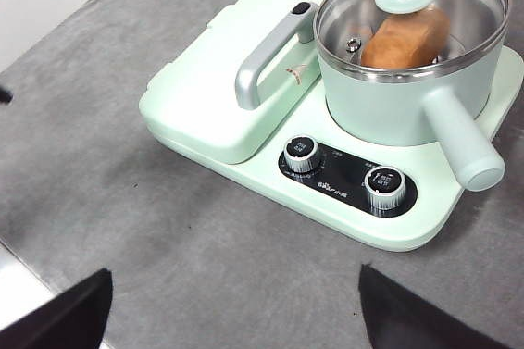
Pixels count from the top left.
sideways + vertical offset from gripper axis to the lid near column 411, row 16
Go 5.9 inches to the right and 2.9 inches up.
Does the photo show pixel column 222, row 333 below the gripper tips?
Yes.
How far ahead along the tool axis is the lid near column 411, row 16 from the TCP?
11.1 inches.
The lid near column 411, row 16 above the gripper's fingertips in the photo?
Yes.
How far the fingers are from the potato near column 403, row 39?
That's about 12.3 inches.
